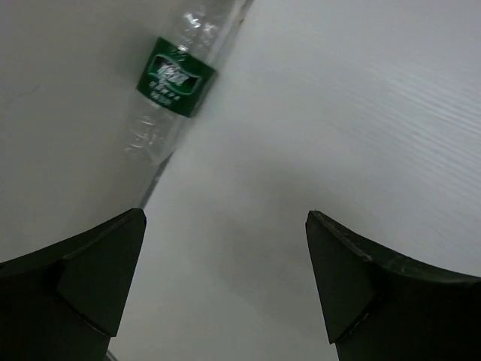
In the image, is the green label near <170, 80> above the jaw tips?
Yes.
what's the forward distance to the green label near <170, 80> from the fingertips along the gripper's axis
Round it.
Still 0.16 meters.
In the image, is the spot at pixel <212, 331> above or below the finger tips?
The spot at pixel <212, 331> appears below the finger tips in the image.
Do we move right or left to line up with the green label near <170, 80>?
That's left.
